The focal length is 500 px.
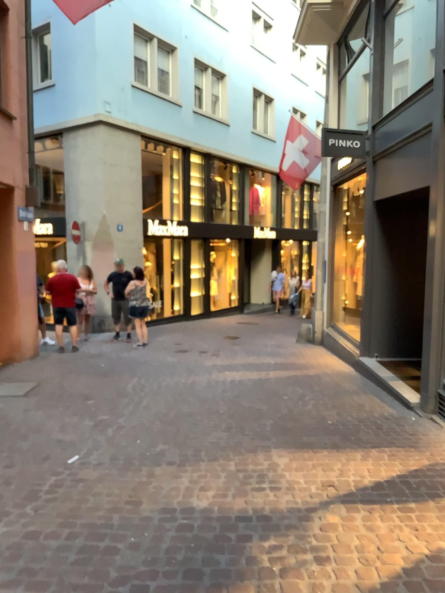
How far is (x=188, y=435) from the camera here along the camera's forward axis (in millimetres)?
4355

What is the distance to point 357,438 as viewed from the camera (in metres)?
4.22

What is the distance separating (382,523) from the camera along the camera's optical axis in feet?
8.89

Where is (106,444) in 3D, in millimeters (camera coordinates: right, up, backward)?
(-934, -1258, -4074)

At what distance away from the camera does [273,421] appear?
476cm

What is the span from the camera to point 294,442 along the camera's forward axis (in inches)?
163

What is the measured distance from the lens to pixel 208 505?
9.75 feet

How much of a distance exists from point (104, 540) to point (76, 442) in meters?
1.65

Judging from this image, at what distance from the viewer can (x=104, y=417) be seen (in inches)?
192

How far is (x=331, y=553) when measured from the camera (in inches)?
94.9

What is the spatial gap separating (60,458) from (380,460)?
236 centimetres

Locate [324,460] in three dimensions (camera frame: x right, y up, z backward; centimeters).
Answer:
(75, -125, -368)

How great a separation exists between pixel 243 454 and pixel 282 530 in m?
1.24

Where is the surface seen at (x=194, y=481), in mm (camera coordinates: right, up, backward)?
(-178, -1273, -3328)

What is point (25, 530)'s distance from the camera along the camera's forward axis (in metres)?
2.65
